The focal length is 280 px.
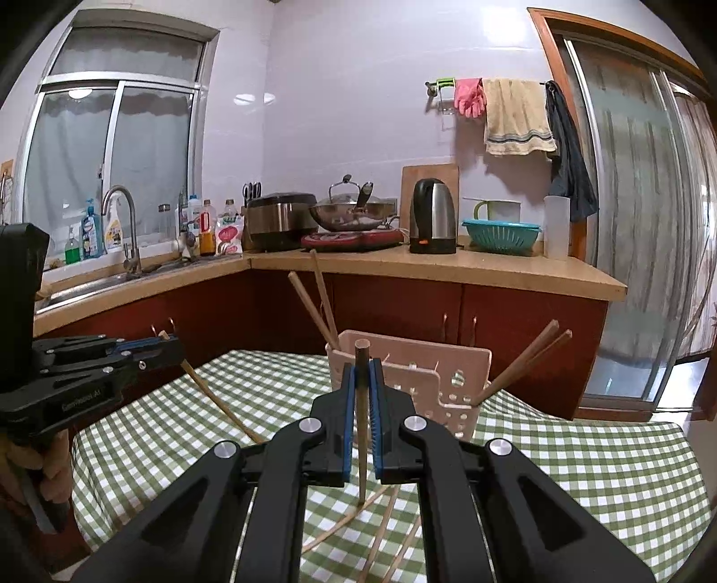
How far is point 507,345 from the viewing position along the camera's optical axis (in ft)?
1.930

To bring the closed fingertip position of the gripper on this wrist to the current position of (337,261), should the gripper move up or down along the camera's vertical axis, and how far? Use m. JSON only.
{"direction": "up", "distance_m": 0.150}

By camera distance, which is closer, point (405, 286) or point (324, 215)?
point (405, 286)

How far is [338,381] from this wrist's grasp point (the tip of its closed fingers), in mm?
206

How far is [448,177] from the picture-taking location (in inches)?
40.62

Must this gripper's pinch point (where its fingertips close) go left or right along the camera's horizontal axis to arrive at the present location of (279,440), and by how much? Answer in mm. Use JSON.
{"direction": "left", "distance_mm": 24}

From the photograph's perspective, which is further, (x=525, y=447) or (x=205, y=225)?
(x=205, y=225)

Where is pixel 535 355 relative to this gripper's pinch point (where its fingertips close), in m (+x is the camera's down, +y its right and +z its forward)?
(0.006, 0.140, 0.058)

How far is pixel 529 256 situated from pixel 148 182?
72.59 inches

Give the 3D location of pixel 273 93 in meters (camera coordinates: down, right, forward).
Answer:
(-1.387, -0.578, 1.364)

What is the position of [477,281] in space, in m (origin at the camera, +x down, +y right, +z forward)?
(-0.046, 0.259, 0.574)

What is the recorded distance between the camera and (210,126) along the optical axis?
1.154 meters

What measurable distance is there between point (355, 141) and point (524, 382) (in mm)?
1264

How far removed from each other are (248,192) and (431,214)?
34.91 inches

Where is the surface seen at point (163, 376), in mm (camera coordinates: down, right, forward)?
(217, -583, 637)

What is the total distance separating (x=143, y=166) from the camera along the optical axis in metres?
1.029

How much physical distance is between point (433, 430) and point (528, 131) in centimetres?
114.8

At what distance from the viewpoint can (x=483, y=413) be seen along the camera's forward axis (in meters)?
0.376

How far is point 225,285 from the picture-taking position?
857mm

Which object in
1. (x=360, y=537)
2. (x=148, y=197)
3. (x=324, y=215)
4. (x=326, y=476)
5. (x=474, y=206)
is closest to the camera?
(x=326, y=476)

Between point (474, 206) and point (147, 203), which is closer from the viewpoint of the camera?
point (474, 206)

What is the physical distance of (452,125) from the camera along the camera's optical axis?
97.5 centimetres

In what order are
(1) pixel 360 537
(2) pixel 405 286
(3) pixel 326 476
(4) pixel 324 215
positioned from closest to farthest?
(3) pixel 326 476
(1) pixel 360 537
(2) pixel 405 286
(4) pixel 324 215

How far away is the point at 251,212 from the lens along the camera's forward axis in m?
1.019

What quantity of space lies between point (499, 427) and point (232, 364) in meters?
0.548

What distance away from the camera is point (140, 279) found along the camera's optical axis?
0.626 meters

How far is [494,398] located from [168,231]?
63.49 inches
